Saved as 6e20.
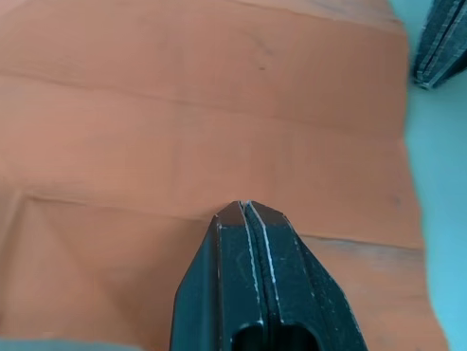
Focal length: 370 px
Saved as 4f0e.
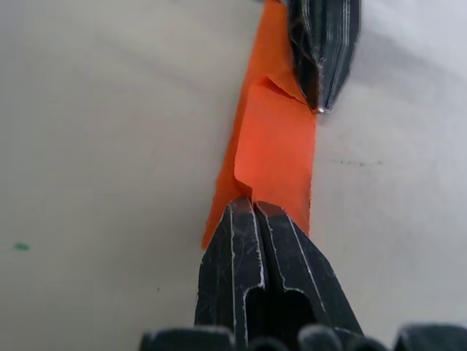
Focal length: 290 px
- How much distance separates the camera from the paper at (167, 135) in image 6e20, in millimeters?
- The photo places the paper at (167, 135) in image 6e20 at a depth of 109 mm.
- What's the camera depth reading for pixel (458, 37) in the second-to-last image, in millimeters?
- Looking through the camera, pixel (458, 37) in the second-to-last image is about 120 mm away.
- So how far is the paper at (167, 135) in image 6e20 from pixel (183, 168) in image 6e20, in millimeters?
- Between the paper at (167, 135) in image 6e20 and pixel (183, 168) in image 6e20, the distance is 12 mm.
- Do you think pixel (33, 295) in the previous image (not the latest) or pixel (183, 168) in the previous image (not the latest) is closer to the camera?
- Comparing pixel (33, 295) in the previous image (not the latest) with pixel (183, 168) in the previous image (not the latest), the nearer to the camera is pixel (33, 295) in the previous image (not the latest).
